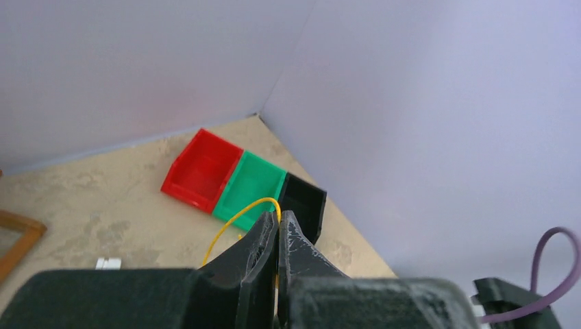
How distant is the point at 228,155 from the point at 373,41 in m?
0.456

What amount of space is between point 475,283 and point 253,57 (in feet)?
2.249

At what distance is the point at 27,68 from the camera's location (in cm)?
43.9

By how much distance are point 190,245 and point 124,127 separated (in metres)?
0.305

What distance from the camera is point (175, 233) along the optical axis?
0.614 m

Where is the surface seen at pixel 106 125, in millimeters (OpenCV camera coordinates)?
(-399, -89, 619)

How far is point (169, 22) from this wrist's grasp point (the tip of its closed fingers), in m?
0.533

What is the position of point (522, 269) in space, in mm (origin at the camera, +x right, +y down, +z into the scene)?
(501, 225, 641)

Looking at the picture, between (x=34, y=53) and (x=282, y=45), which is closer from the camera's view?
(x=34, y=53)

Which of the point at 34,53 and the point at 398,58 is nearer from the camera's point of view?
the point at 34,53

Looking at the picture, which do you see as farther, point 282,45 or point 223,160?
point 282,45

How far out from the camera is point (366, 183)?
83.7 cm

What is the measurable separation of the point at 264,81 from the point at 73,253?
63.2 centimetres

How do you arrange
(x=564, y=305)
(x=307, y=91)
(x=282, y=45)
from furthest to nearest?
(x=307, y=91) > (x=282, y=45) > (x=564, y=305)

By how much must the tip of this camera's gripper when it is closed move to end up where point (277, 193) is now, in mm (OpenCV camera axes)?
(-33, 38, 558)

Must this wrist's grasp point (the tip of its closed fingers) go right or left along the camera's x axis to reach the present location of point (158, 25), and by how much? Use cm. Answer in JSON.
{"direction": "left", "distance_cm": 23.7}

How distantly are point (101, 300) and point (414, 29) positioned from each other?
74.6 centimetres

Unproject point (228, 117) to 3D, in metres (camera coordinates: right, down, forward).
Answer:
(-0.206, -0.154, 0.911)

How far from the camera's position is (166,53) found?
58.2 centimetres

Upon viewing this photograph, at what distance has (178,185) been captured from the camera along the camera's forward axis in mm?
638

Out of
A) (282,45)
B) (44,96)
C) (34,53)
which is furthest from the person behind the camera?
(282,45)

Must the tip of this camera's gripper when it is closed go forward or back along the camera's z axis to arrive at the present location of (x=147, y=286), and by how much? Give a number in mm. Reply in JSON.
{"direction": "back", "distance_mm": 117}

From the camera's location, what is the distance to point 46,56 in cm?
44.3

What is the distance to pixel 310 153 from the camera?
938 mm

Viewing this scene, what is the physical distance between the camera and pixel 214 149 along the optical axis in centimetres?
75.2

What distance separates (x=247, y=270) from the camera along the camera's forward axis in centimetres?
7.7

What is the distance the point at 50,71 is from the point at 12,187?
238 millimetres
